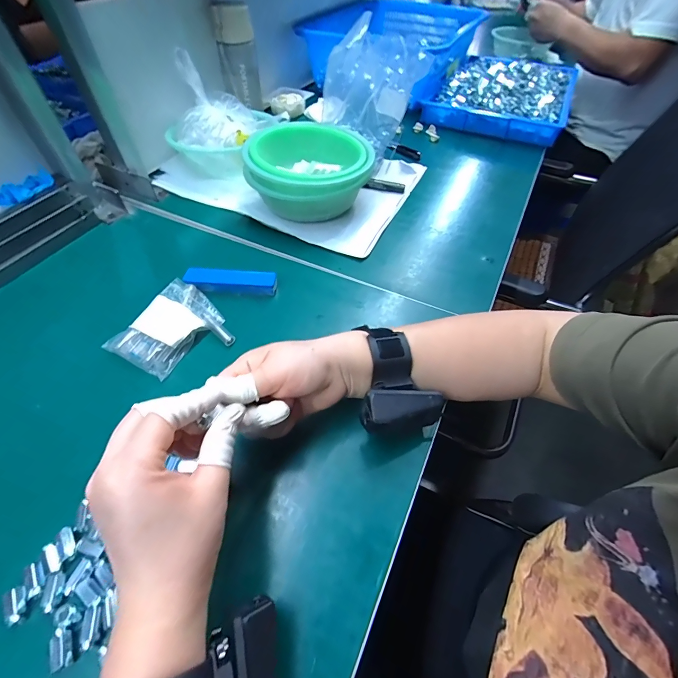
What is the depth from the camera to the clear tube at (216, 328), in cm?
39.0
